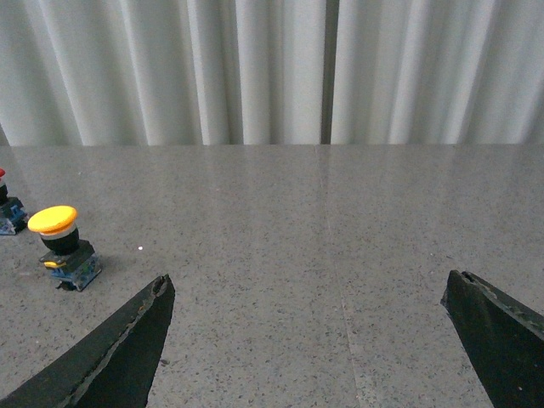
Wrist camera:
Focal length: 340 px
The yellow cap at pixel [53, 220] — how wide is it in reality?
37 millimeters
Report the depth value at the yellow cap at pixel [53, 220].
300 millimeters
